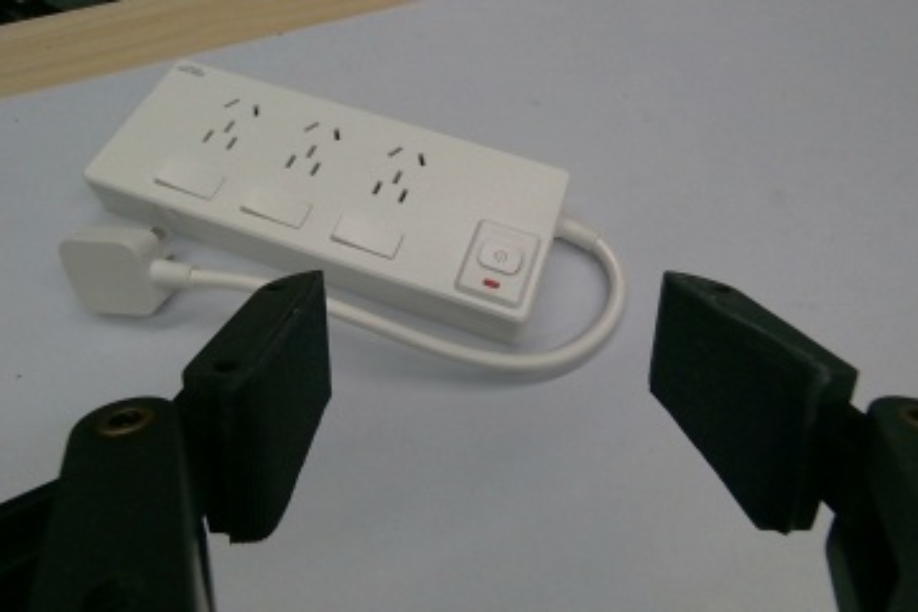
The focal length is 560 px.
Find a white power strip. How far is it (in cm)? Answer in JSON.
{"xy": [332, 197], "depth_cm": 25.2}
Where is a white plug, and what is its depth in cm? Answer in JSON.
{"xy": [113, 271], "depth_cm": 22.7}
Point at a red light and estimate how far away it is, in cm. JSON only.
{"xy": [493, 284], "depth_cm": 23.2}
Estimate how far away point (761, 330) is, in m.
0.081
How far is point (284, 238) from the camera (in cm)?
24.1
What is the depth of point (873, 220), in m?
0.286
